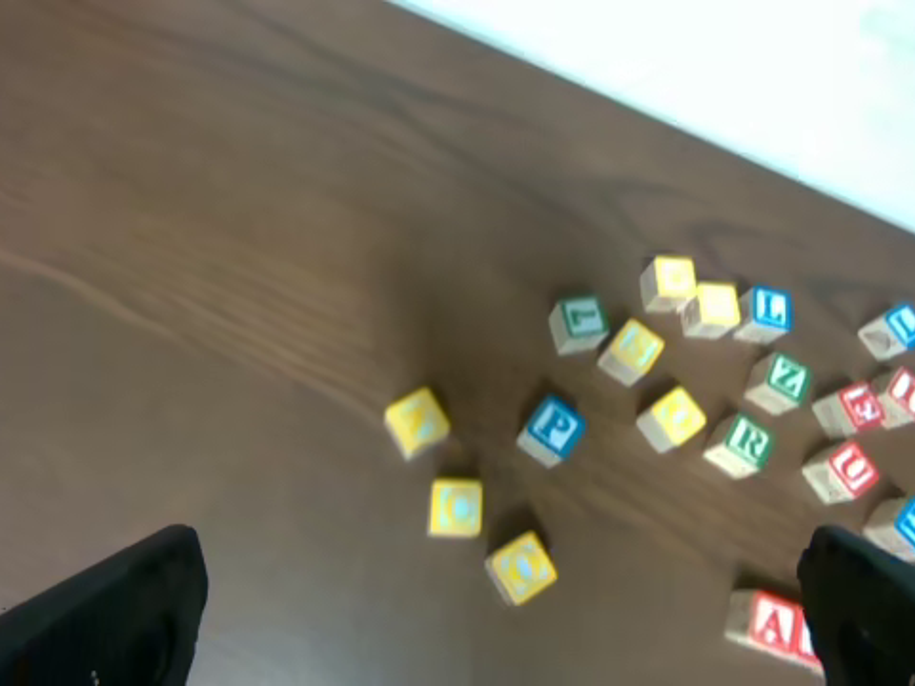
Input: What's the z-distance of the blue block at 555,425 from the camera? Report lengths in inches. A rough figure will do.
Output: Estimated at 15 in.
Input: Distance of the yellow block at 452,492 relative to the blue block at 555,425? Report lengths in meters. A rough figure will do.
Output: My estimate is 0.08 m.
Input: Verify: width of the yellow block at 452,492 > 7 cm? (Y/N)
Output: N.
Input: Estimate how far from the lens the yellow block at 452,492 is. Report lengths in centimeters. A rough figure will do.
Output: Somewhere near 37 cm.
